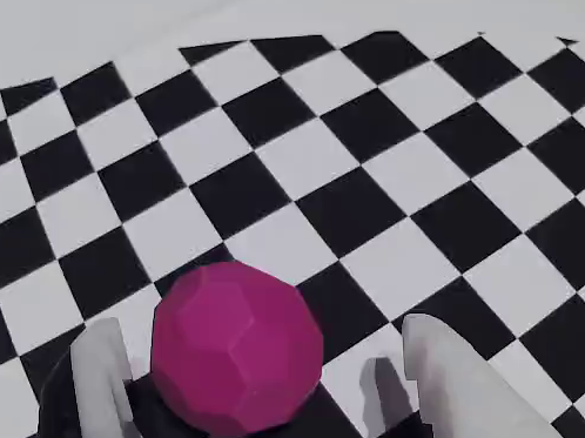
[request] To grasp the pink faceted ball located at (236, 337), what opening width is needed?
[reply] About 1.2 inches
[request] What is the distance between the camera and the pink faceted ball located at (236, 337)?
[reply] About 4.1 inches
